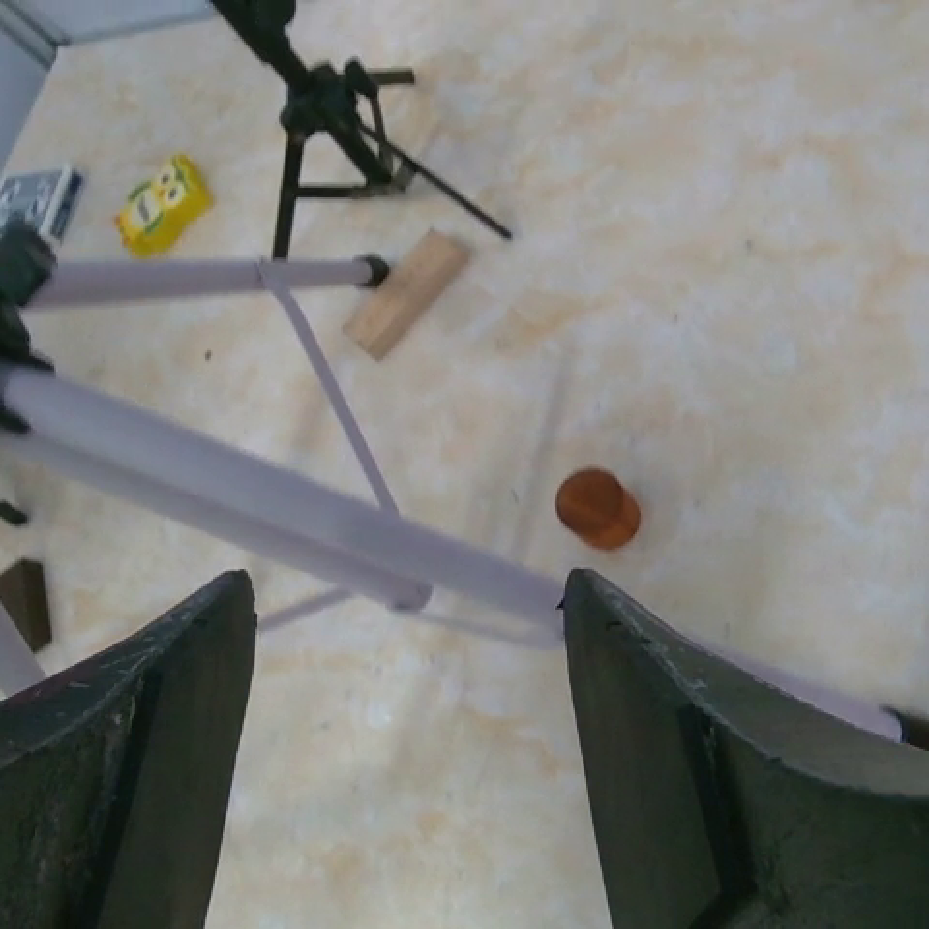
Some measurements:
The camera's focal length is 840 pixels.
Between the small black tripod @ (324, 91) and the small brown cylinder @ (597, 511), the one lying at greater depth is the small black tripod.
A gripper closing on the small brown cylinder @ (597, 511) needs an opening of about 1.4in.
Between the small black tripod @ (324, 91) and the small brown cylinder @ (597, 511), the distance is 9.9in.
